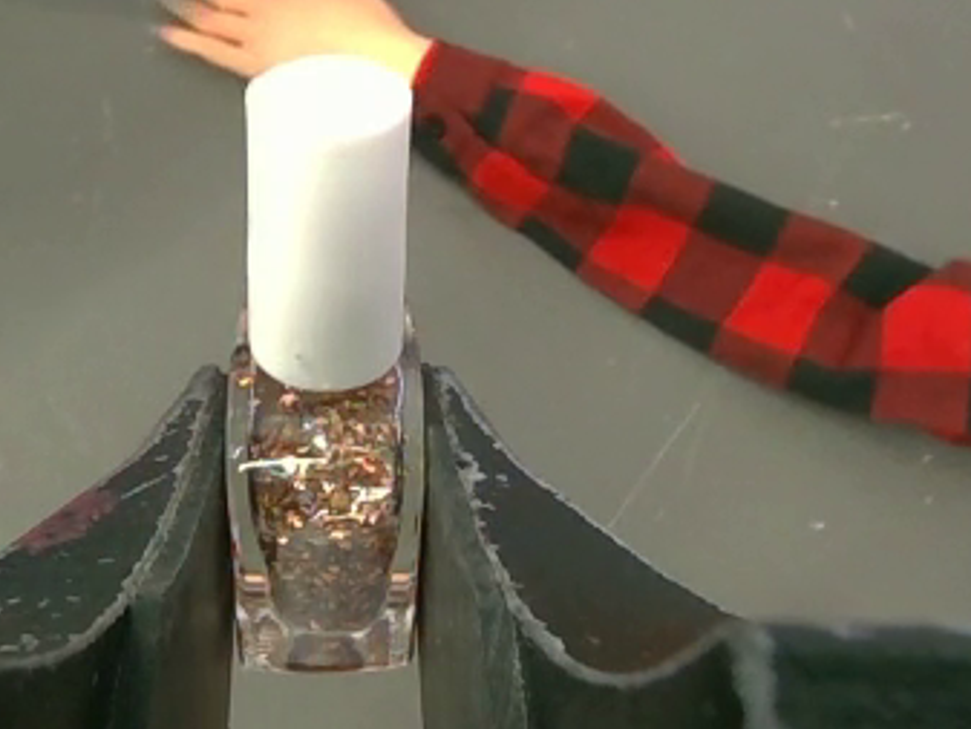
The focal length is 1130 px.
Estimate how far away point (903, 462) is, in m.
0.523
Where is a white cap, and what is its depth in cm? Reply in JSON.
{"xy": [327, 113], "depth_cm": 10.0}
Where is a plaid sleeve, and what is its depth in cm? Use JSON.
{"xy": [960, 350], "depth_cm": 48.9}
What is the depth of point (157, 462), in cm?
10.8
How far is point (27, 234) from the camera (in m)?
0.590
